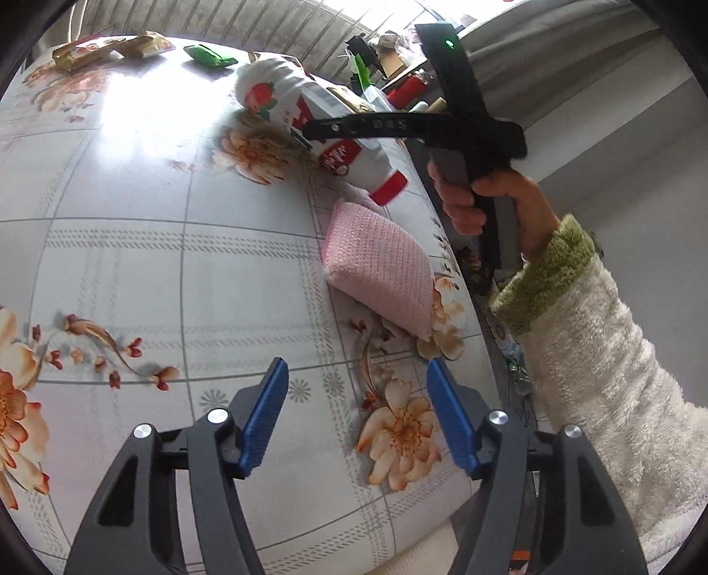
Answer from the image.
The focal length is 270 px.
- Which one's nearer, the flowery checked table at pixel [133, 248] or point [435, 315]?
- It's the flowery checked table at pixel [133, 248].
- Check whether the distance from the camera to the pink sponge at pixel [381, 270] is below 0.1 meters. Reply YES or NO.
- NO
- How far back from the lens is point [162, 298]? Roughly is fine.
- About 12 centimeters from the camera.
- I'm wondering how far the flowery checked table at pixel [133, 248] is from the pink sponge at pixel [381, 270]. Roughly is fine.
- ~16 centimeters
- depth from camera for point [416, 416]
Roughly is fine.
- Its depth is about 19 centimeters.
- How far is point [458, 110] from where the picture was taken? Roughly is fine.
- Its depth is about 14 centimeters.
